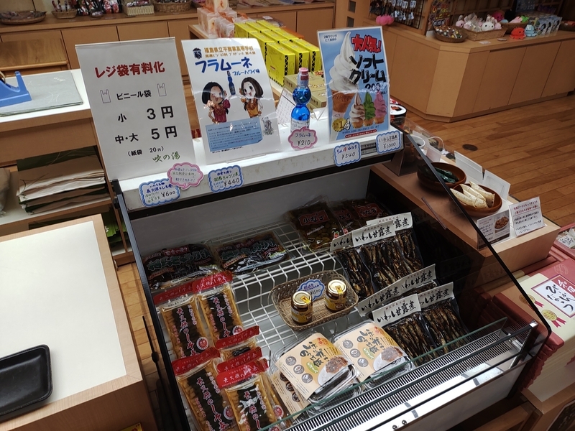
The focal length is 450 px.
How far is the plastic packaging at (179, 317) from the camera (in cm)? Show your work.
Edges: (171, 288), (192, 356)
Real span ≈ 16.8 cm
Span in pixels = √((192 − 171)² + (356 − 288)²) = 71 px
Depth = focal length × real span / span in pixels = 450 × 16.8 / 71 = 106.5 cm
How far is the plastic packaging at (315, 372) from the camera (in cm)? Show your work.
Edges: (296, 345), (337, 392)
Real span ≈ 14.4 cm
Span in pixels = √((337 − 296)² + (392 − 345)²) = 62 px
Depth = focal length × real span / span in pixels = 450 × 14.4 / 62 = 104.5 cm
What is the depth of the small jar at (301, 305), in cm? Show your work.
Edges: (301, 290), (301, 324)
Real span ≈ 8.7 cm
Span in pixels = 324 − 290 = 34 px
Depth = focal length × real span / span in pixels = 450 × 8.7 / 34 = 115.1 cm
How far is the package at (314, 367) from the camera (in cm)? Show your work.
Edges: (296, 344), (337, 391)
Real span ≈ 14.3 cm
Span in pixels = √((337 − 296)² + (391 − 344)²) = 62 px
Depth = focal length × real span / span in pixels = 450 × 14.3 / 62 = 103.8 cm
